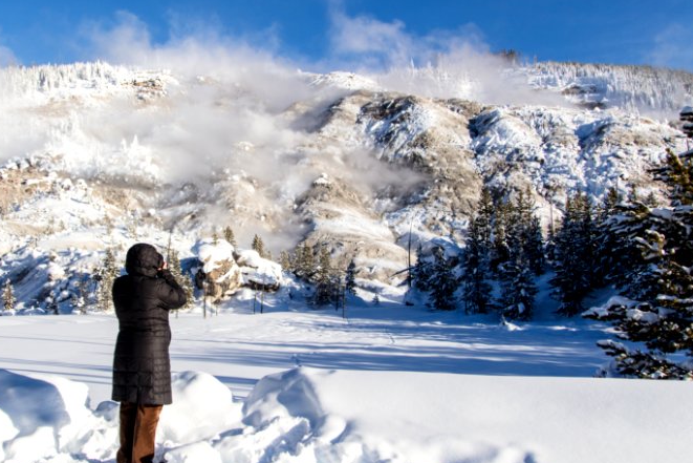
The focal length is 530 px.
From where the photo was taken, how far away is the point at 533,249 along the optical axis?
238 ft

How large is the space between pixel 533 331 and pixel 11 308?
6455 cm

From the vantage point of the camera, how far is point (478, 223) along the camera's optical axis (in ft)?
238

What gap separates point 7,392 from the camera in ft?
17.3

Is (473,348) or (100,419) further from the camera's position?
(473,348)

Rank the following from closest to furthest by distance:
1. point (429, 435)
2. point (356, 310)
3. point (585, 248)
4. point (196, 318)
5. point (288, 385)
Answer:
1. point (429, 435)
2. point (288, 385)
3. point (196, 318)
4. point (585, 248)
5. point (356, 310)

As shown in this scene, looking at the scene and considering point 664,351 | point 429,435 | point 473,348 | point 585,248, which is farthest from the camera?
point 585,248

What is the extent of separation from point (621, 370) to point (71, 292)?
7842cm

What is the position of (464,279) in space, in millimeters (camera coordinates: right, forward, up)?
(14998, 70410, -6226)

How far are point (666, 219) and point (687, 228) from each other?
0.29m

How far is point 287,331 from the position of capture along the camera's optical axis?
1305 inches

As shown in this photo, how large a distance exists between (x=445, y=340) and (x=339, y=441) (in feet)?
90.5

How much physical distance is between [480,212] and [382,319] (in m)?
29.6

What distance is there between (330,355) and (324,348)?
3.17m

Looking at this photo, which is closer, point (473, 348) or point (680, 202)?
point (680, 202)

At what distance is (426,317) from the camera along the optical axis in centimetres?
5879

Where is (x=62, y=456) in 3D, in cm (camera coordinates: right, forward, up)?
(-258, 455, -204)

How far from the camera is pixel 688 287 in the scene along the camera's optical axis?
806 cm

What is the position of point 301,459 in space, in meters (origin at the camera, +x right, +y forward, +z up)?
(-0.38, 4.31, -1.85)

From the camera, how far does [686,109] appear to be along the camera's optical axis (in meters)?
10.4

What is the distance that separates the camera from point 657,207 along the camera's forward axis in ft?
31.9

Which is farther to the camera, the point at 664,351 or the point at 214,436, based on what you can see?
the point at 664,351

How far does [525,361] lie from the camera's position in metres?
21.4
